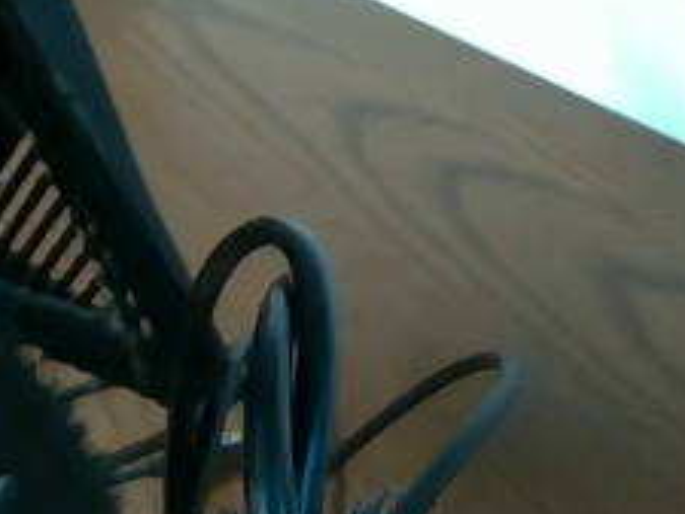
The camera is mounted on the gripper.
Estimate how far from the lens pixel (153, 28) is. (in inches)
27.3
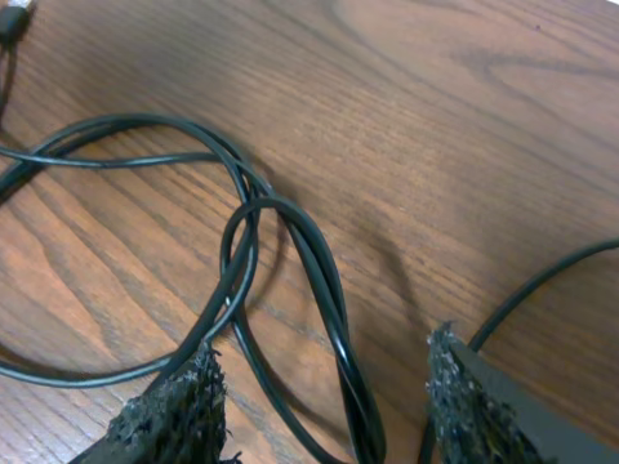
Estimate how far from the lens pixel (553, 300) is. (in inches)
7.3
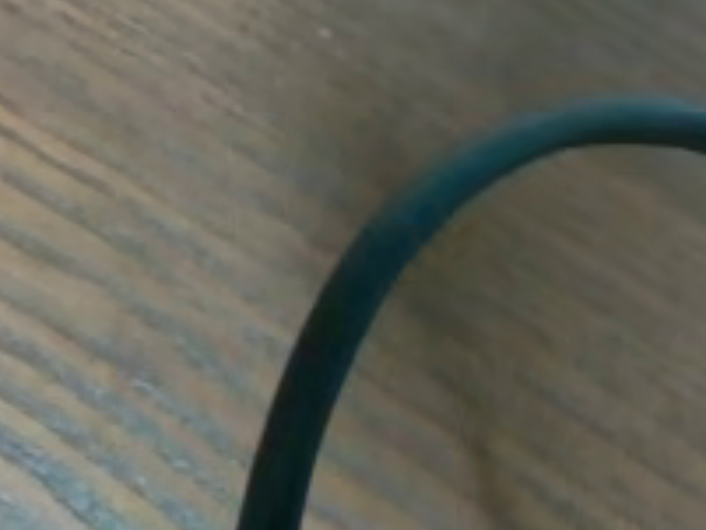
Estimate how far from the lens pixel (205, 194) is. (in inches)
10.4
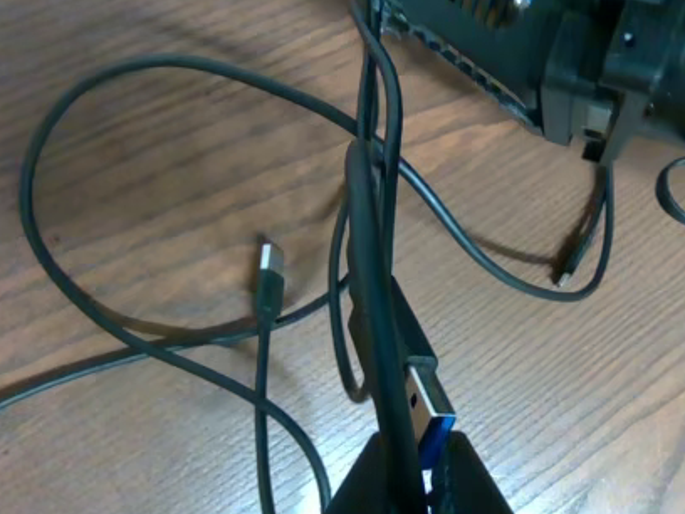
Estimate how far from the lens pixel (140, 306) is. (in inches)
9.7
